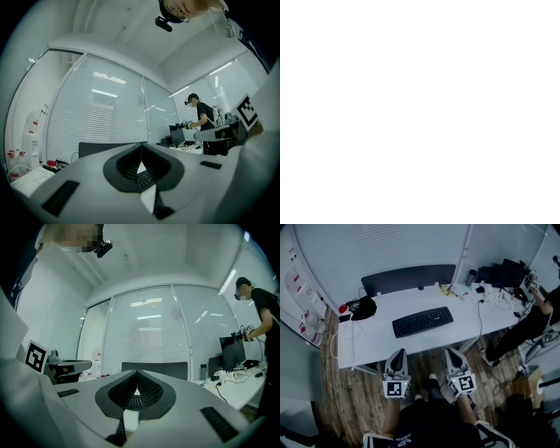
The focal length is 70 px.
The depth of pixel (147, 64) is 1.69 m.
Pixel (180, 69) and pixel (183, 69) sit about 0.10 m from each other.
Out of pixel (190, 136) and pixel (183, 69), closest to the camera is pixel (190, 136).
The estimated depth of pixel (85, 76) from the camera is 0.66 m.
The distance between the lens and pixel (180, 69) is 1.69 m.
